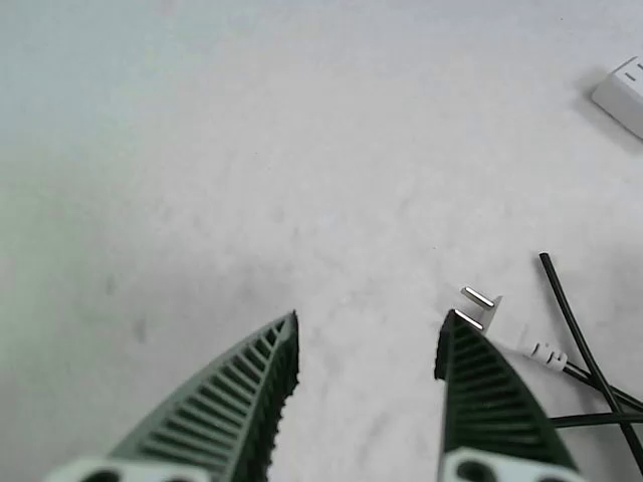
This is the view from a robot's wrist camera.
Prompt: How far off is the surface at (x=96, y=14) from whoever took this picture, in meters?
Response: About 0.293 m.

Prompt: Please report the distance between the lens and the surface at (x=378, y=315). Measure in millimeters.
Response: About 215 mm.

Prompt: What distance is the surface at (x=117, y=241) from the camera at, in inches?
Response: About 8.9 in.

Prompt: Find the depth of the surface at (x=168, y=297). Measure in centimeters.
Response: About 21.5 cm.

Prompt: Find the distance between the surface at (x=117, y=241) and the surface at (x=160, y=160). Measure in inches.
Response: About 2.0 in.

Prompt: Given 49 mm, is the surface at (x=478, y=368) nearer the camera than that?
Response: No.

